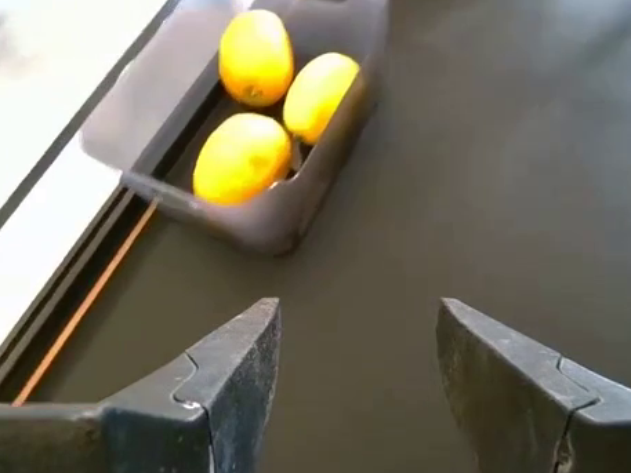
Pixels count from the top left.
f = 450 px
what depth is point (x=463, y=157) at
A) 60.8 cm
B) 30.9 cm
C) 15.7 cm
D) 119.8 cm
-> B
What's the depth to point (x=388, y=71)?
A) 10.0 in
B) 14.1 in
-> B
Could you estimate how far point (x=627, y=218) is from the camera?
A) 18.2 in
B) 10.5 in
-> B
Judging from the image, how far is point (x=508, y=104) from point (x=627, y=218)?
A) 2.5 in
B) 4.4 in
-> B
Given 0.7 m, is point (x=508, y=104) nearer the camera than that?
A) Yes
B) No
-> A
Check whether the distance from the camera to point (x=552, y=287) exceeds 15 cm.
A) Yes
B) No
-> A
